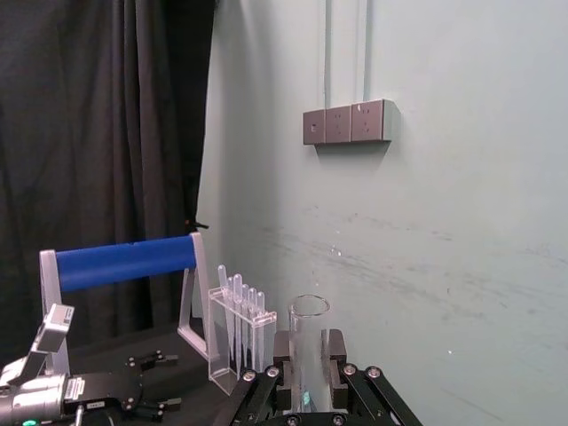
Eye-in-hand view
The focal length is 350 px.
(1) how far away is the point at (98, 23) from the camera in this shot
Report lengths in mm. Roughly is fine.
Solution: Estimated at 1111mm.
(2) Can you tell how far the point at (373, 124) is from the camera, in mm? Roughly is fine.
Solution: Around 778mm.
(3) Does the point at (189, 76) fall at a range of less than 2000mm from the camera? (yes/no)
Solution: Yes
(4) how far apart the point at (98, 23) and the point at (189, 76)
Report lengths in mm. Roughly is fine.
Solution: Roughly 311mm in a straight line.
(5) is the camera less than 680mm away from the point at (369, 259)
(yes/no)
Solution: No
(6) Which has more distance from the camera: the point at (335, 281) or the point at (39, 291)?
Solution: The point at (39, 291) is further away.
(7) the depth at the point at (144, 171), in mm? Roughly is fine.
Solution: The camera is 1013mm from the point at (144, 171).
